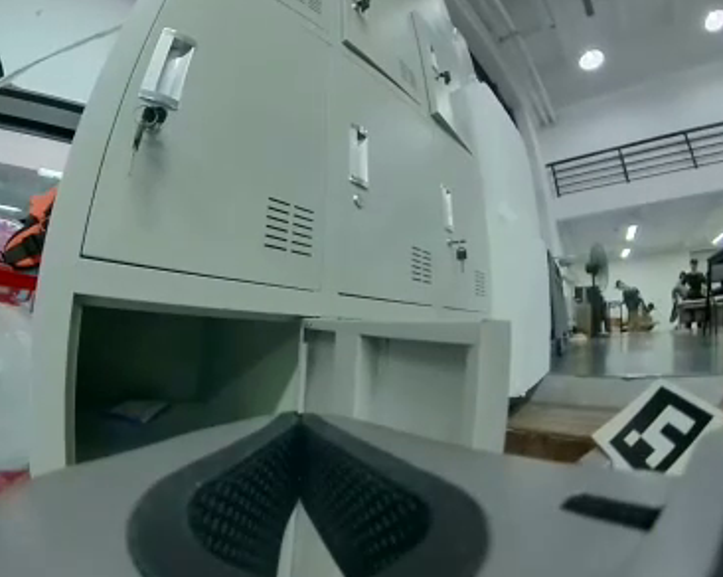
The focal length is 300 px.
Estimate how far from the lens the point at (x=488, y=60) is. Use cm. Tell me briefly. -> Estimated at 430.4 centimeters.
I'm trying to tell which is farther from the camera, the point at (x=202, y=54) or the point at (x=492, y=30). Tell me briefly. -> The point at (x=492, y=30) is farther.
distance camera the point at (x=64, y=216)
Use cm. Tell me briefly. -> The camera is 16.2 centimeters from the point at (x=64, y=216).
Let me check the distance from the point at (x=64, y=216) to the point at (x=224, y=6). Use cm. Tell me briefly. -> I'd say 34.6 centimeters.
